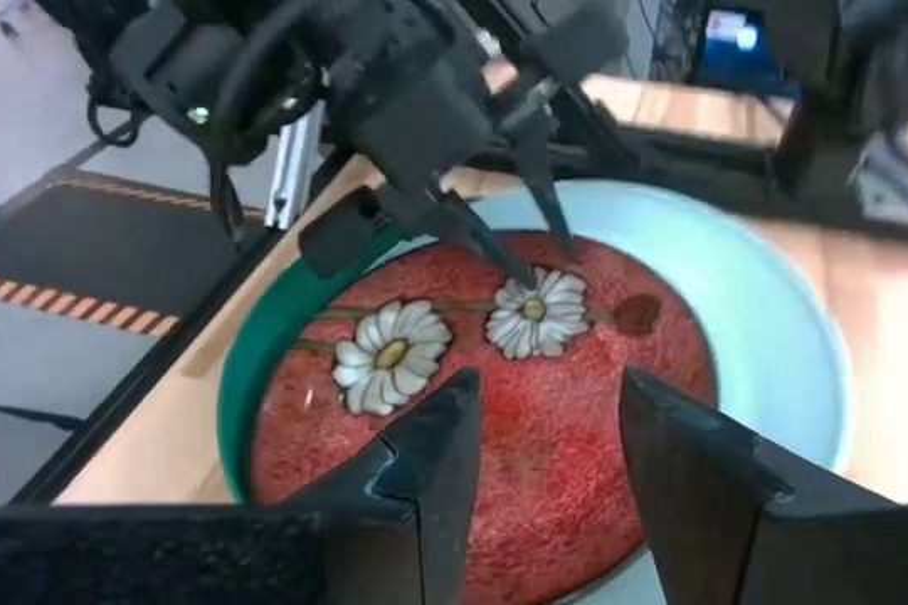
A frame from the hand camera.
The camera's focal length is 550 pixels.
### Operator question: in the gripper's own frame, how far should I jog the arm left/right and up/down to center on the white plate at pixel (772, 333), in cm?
right 11.0 cm, then down 5.0 cm

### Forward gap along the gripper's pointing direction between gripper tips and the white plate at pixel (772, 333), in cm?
about 14.1 cm

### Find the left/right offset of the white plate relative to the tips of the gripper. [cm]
right 11.0 cm

